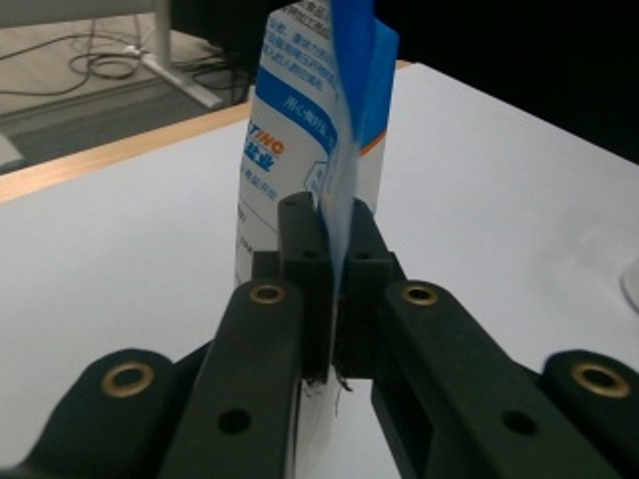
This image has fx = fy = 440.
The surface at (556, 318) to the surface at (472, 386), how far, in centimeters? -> Somewhere around 27.8 cm.
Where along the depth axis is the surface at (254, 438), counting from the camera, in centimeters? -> Looks like 4.9 cm.
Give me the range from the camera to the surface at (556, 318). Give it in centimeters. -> I'd say 29.7 cm.
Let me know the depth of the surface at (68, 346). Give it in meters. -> Approximately 0.203 m.
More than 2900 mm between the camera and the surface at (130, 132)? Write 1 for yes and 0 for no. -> 0
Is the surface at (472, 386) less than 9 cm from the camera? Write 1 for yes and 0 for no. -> 1
